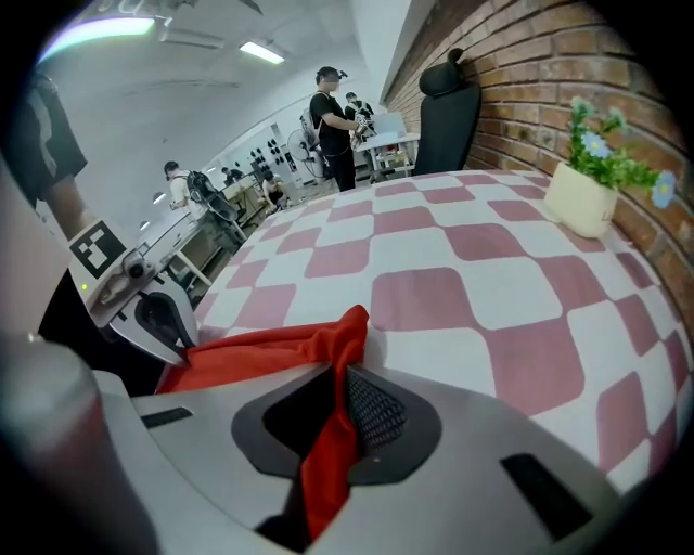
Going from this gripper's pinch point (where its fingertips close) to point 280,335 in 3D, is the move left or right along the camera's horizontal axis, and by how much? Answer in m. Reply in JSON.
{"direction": "left", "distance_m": 0.049}

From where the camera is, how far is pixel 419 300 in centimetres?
13.1

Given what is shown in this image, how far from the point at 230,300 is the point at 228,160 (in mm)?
5473

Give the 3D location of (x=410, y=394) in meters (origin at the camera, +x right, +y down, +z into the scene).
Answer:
(0.031, 0.051, 0.064)

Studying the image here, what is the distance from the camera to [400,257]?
171 mm

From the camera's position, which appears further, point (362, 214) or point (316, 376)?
point (362, 214)

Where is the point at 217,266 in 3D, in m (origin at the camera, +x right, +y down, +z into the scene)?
(-2.280, -0.319, 2.531)

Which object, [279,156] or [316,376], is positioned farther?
[279,156]

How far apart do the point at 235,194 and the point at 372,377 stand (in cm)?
428.4

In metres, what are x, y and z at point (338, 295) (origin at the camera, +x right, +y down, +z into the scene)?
(-0.005, 0.012, 0.163)

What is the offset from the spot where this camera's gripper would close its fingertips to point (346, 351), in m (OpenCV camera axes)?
(0.009, -0.005, 0.005)

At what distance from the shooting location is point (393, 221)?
0.221 meters

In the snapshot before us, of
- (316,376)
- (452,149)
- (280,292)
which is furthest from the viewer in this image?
(452,149)

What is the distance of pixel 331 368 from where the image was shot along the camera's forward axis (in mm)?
103

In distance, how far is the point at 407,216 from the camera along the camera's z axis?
220 millimetres

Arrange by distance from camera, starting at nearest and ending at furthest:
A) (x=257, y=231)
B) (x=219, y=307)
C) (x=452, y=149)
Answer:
(x=219, y=307) → (x=257, y=231) → (x=452, y=149)

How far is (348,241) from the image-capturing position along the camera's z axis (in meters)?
0.222

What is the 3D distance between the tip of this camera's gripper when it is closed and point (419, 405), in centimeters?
6.4

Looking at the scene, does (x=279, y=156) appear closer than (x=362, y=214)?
No

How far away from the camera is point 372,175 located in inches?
30.48

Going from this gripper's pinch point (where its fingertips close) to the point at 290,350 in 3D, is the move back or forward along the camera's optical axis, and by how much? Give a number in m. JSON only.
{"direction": "forward", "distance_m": 0.023}

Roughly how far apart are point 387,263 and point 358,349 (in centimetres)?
9.6

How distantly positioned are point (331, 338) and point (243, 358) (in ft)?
0.298

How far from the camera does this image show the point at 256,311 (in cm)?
18.7

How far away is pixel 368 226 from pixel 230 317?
0.236 metres

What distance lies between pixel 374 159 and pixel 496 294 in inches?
57.24

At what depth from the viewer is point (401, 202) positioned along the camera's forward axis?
0.253 metres
